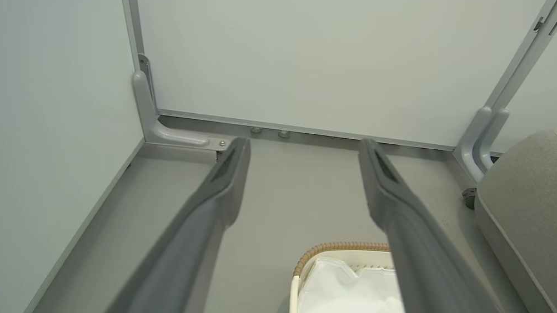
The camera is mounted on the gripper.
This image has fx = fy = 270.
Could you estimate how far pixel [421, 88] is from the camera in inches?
29.7 inches.
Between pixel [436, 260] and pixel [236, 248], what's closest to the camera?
Pixel [436, 260].
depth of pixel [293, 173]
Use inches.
32.4 inches.
